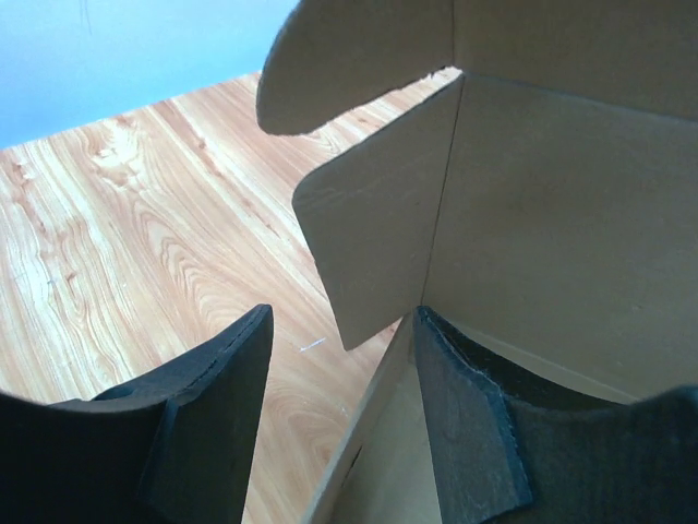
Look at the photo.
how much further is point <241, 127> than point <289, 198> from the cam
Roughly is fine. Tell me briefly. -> Close to 7cm.
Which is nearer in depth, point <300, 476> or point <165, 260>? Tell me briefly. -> Point <300, 476>, I think.
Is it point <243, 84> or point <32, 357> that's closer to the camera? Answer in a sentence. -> Point <32, 357> is closer to the camera.
